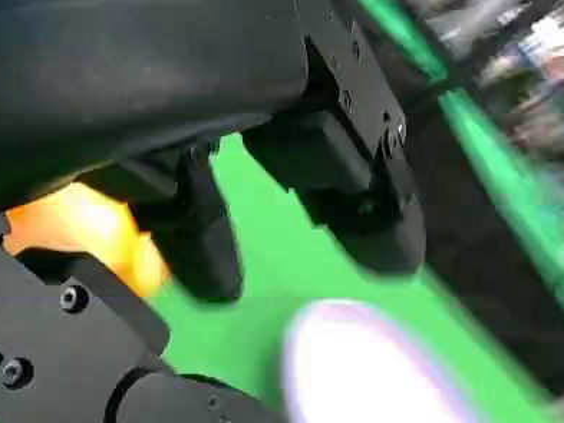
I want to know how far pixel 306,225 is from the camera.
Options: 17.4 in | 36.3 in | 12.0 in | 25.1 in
17.4 in
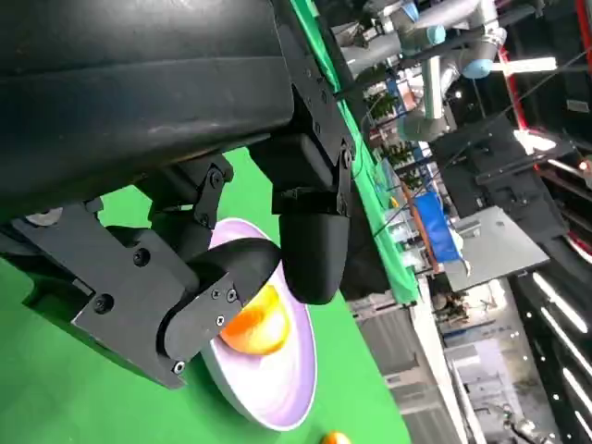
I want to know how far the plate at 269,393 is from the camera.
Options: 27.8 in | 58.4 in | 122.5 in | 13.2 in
13.2 in
